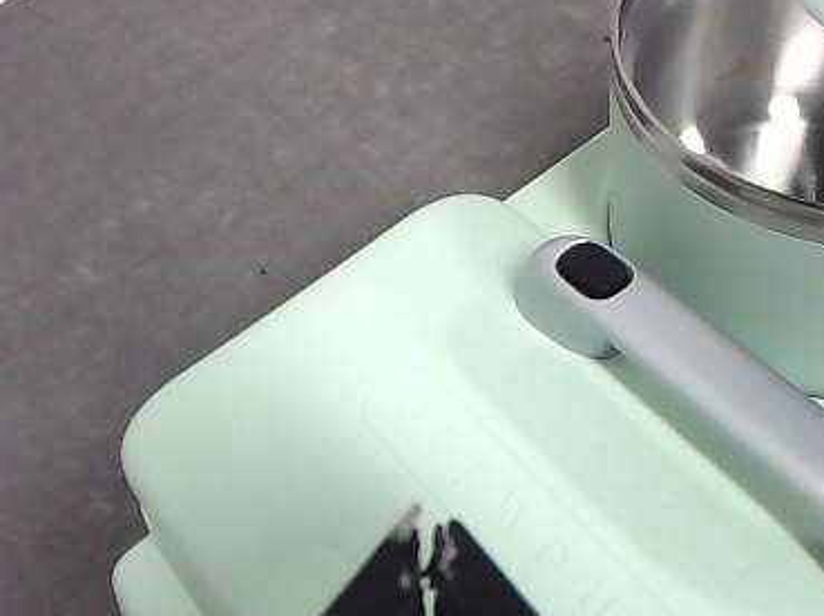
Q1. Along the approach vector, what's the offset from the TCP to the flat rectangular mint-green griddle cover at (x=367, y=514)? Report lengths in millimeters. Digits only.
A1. 159

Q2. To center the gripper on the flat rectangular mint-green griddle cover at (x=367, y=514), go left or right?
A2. left

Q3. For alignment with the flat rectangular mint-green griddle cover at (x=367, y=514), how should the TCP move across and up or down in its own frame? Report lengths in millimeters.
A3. left: 19, down: 92

